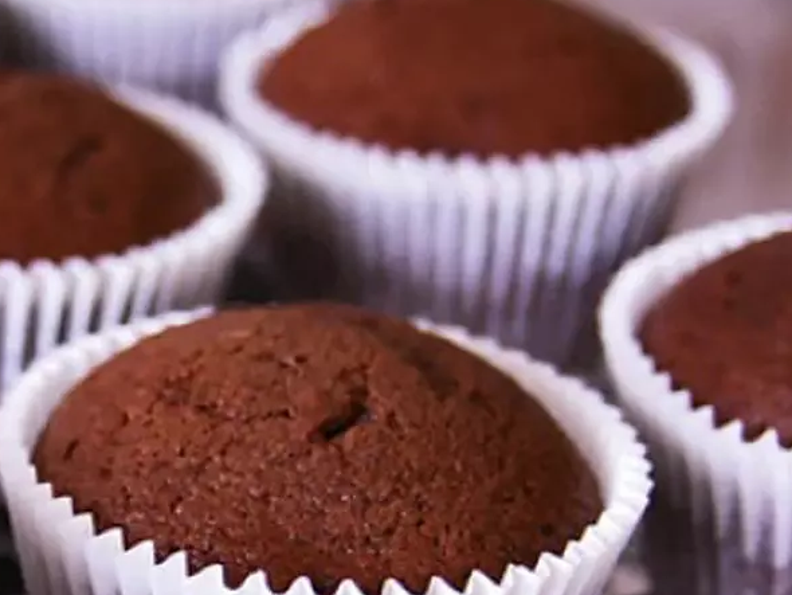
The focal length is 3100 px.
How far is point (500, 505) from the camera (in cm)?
32.2
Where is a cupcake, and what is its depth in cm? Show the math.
Location: (308, 566)
Edges: (23, 566), (618, 556)
Apparent size = sqrt((618 - 23)^2 + (566 - 556)^2) = 595 px
True size ≈ 6.2 cm
Depth = focal length * true size / apparent size = 3100 * 6.2 / 595 = 32.3 cm
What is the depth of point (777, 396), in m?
0.347
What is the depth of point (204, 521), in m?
0.319
